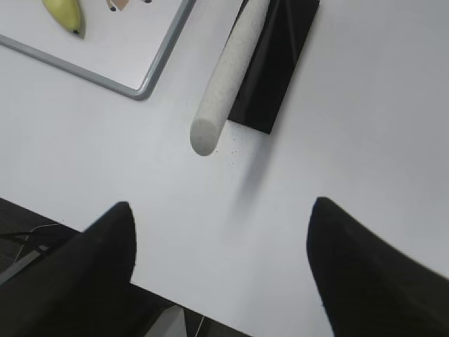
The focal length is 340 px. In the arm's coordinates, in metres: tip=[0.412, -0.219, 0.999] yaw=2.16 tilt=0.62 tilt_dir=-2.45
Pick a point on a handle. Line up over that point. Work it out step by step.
Handle: at (225, 82)
Spot straight below the gripper: (234, 222)
Offset right in the image ≈ -0.001 m
Offset up in the image ≈ 0.086 m
Image right, in the arm's axes = (cos(yaw), sin(yaw)) = (cos(2.16), sin(2.16)) = (-0.556, 0.831)
Image up, in the arm's axes = (-sin(yaw), cos(yaw)) = (-0.831, -0.556)
Move = offset right × image right + offset up × image up = -0.001 × (-0.556, 0.831) + 0.086 × (-0.831, -0.556) = (-0.071, -0.049) m
Goal = tip + move = (0.412, -0.219) + (-0.071, -0.049) = (0.341, -0.268) m
Distance to move = √((-0.071)² + (-0.049)²) = 0.086 m
Lined up to begin with (within 0.02 m)? 0.086 ≥ 0.02, so no
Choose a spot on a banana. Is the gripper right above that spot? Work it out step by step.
Banana: at (64, 10)
Spot straight below the gripper: (234, 222)
Offset right in the image ≈ -0.171 m
Offset up in the image ≈ 0.215 m
Image right, in the arm's axes = (cos(yaw), sin(yaw)) = (cos(2.16), sin(2.16)) = (-0.556, 0.831)
Image up, in the arm's axes = (-sin(yaw), cos(yaw)) = (-0.831, -0.556)
Move = offset right × image right + offset up × image up = -0.171 × (-0.556, 0.831) + 0.215 × (-0.831, -0.556) = (-0.084, -0.262) m
Goal = tip + move = (0.412, -0.219) + (-0.084, -0.262) = (0.328, -0.481) m
Distance to move = √((-0.084)² + (-0.262)²) = 0.275 m
Lined up (within 0.02 m)? 0.275 ≥ 0.02, so no
